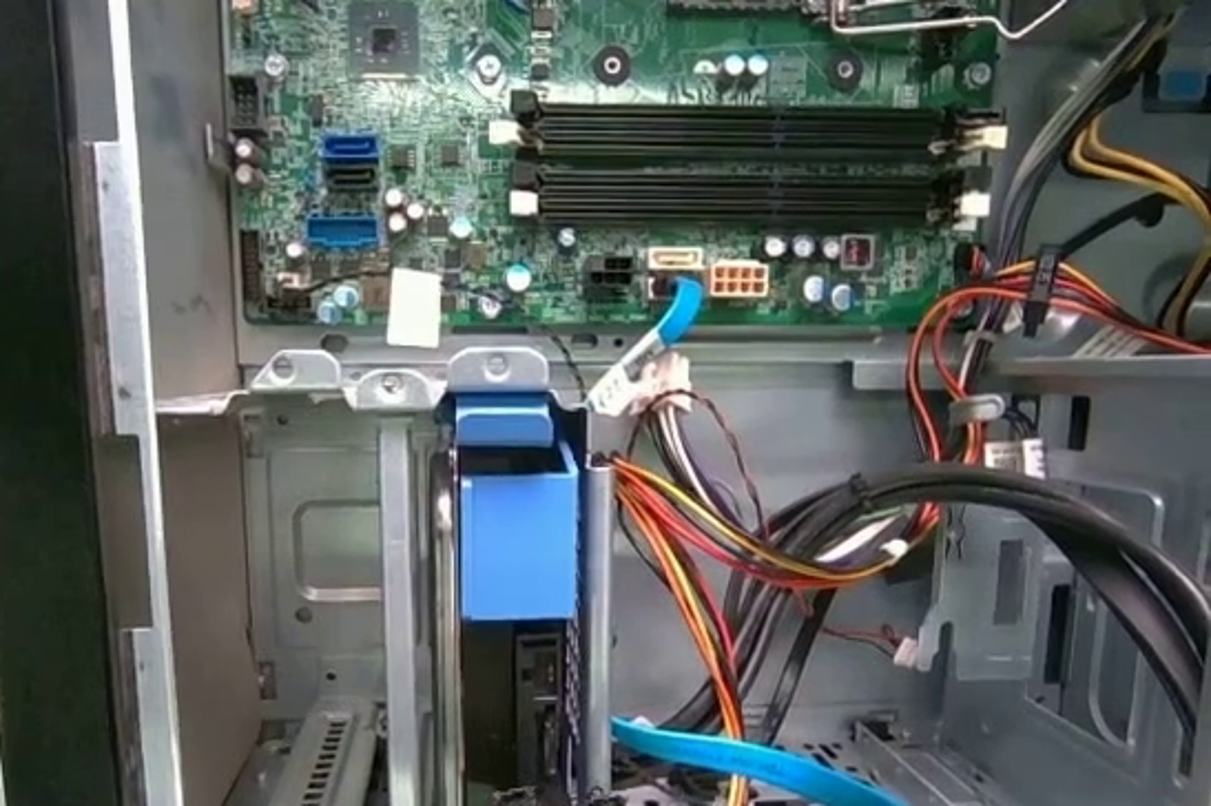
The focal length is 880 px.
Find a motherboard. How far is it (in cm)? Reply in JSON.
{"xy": [554, 145], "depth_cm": 27.5}
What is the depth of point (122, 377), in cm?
13.9
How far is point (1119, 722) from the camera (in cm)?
28.4
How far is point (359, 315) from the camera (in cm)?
28.6
